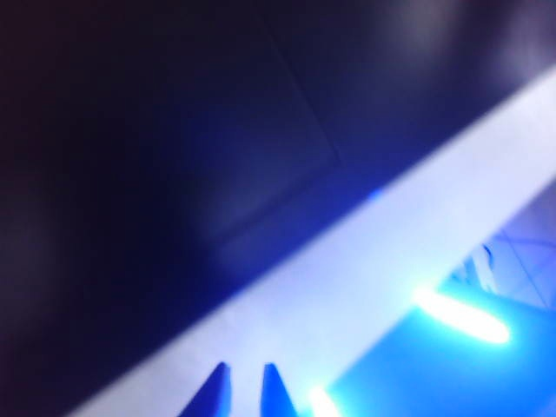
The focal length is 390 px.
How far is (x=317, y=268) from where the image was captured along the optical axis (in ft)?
0.545

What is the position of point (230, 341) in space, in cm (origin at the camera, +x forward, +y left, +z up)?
(16.1, 2.2, -5.4)

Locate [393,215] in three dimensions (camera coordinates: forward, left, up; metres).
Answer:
(0.171, -0.047, -0.002)

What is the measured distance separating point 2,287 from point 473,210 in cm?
17.8

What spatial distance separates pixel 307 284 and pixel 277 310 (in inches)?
0.64

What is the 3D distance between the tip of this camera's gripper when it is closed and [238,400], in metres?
0.082

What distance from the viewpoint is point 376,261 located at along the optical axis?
0.173 meters

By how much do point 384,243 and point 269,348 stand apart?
0.066m

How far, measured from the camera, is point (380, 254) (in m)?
0.172

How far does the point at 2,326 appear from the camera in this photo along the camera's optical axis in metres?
0.070

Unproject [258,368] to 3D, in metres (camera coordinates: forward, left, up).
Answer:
(0.166, 0.011, -0.067)

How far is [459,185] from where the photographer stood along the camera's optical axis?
0.578 feet

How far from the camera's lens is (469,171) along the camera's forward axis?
0.578 ft

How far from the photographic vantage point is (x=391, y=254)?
0.571ft

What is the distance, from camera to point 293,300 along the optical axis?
16.6cm

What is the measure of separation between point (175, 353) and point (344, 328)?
0.236 feet

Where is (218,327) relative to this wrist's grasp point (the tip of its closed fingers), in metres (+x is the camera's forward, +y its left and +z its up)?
(0.063, 0.018, -0.009)

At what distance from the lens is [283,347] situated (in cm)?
16.8

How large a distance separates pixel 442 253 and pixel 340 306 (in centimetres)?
5.4

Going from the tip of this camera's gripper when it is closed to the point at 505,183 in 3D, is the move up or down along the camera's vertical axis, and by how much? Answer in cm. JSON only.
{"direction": "up", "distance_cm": 5.0}
